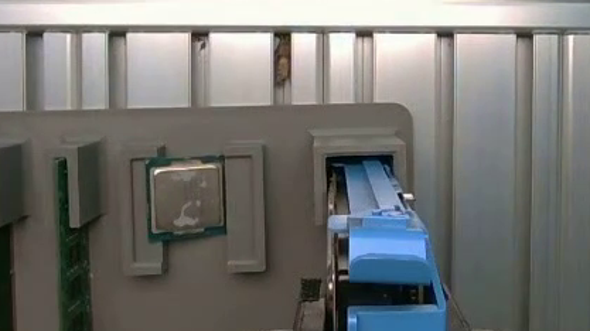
**What width must the gripper clear to close on the processor chip @ <184, 186>, in cm? Use a full sentence.**
The span of the processor chip @ <184, 186> from edge to edge is 3.2 cm.

**Tell me the distance between the camera and the processor chip @ <184, 186>. Measure in cm. Use a full sentence.**
The photo places the processor chip @ <184, 186> at a depth of 25.6 cm.

